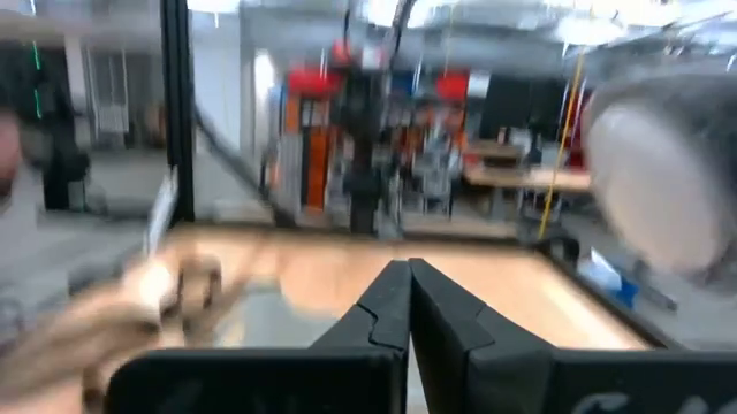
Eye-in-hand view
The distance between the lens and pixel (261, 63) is 11.7 feet.
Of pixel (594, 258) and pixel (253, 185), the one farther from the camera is pixel (594, 258).
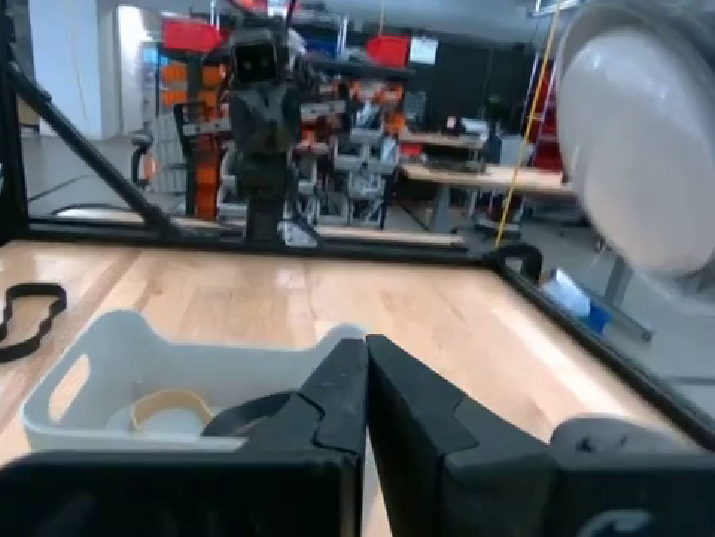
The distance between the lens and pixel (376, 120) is 7.1 feet.
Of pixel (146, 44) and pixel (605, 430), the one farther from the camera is pixel (146, 44).
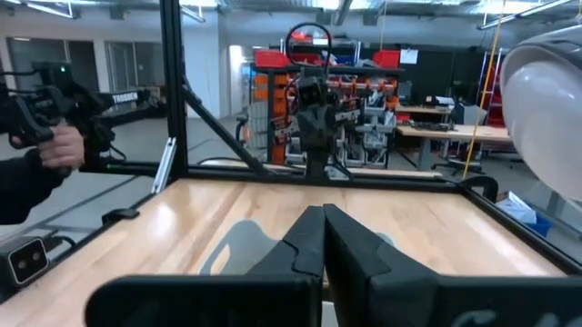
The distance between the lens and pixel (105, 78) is 15.8 feet.
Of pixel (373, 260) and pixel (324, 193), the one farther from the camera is pixel (324, 193).
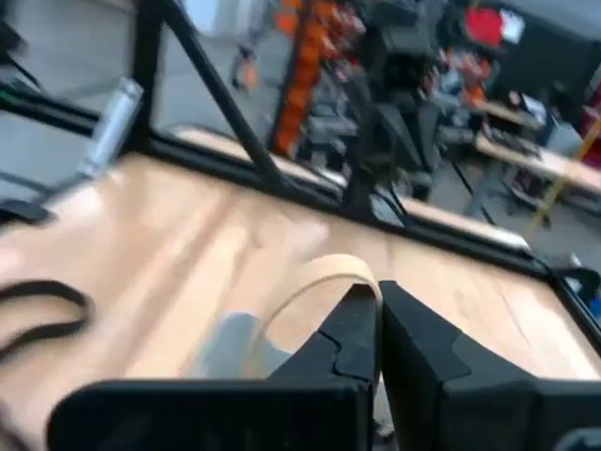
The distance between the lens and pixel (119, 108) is 1.9 feet.
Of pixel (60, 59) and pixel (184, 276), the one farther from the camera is pixel (60, 59).
